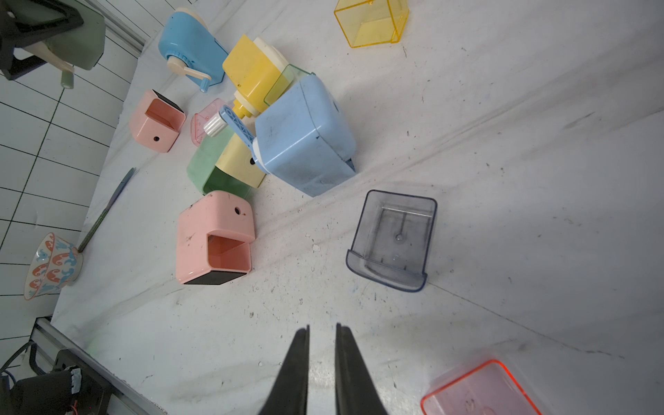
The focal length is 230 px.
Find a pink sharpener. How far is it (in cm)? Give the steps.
Position in the image: (215, 225)
Edge pixels: (177, 236), (254, 238)
Size in pixels = sqrt((254 - 177)^2 + (238 - 236)^2) = 77 px
Actual size: about 7.7 cm
Distance from the camera = focal length * actual size / size in pixels = 230 * 7.7 / 77 = 23.0 cm
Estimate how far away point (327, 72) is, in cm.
27.3
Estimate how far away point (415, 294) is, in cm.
17.2
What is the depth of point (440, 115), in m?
0.196
